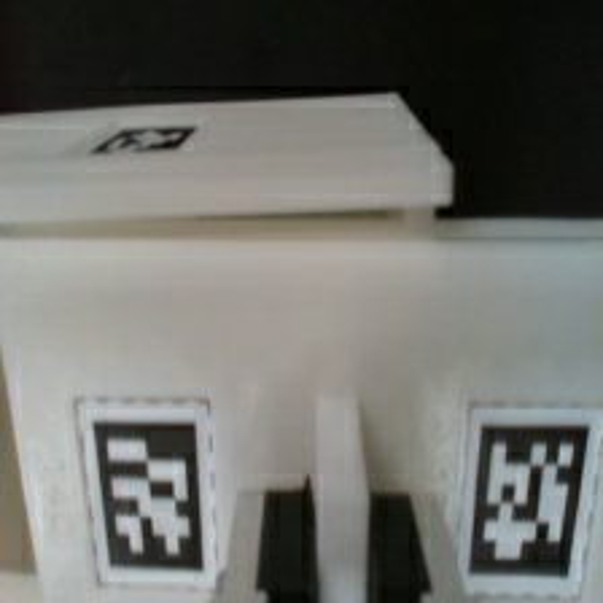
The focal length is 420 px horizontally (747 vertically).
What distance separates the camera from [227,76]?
0.125 metres

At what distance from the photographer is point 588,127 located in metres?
0.123

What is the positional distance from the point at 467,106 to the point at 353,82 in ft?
0.108

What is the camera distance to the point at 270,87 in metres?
0.125

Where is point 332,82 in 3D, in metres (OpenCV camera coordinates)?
(0.008, -0.035, 0.124)

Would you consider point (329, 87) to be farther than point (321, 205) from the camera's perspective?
Yes

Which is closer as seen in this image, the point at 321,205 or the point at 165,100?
the point at 321,205

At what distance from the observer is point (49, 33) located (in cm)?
12.5

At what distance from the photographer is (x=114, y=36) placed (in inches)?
4.90

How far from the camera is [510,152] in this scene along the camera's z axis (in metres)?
0.125

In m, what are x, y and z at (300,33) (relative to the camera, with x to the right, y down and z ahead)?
(-0.002, -0.042, 0.122)

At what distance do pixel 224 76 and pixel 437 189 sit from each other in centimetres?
7.4

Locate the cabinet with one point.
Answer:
(270, 297)

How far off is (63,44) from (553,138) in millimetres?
144

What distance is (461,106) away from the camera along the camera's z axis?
123mm

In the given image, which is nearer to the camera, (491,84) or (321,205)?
(321,205)

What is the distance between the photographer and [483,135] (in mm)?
125
